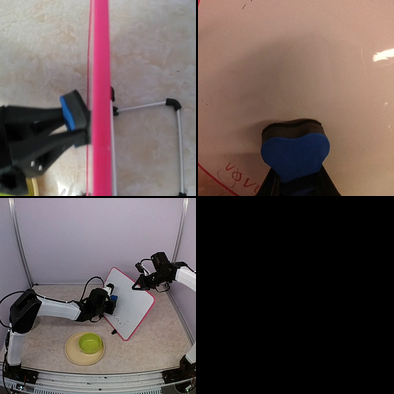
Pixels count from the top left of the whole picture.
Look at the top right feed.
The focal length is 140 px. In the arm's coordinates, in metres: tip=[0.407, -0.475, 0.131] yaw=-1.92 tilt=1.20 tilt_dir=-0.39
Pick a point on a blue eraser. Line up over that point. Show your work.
Blue eraser: pixel (294, 157)
Going straight down, the gripper lands at: (296, 169)
Gap right in the picture ≈ -0.004 m
Gap up in the picture ≈ 0.001 m
Picture right, in the arm's axes = (cos(yaw), sin(yaw)) = (cos(-1.92), sin(-1.92)) = (-0.342, -0.940)
Picture up, in the arm's axes = (-sin(yaw), cos(yaw)) = (0.940, -0.342)
Move = gap right × picture right + gap up × picture up = -0.004 × (-0.342, -0.940) + 0.001 × (0.940, -0.342) = (0.002, 0.003) m
Target = tip + move = (0.407, -0.475) + (0.002, 0.003) = (0.409, -0.472) m
Distance to move = √(0.002² + 0.003²) = 0.004 m
Lined up to begin with (within 0.02 m)? 0.004 < 0.02, so yes
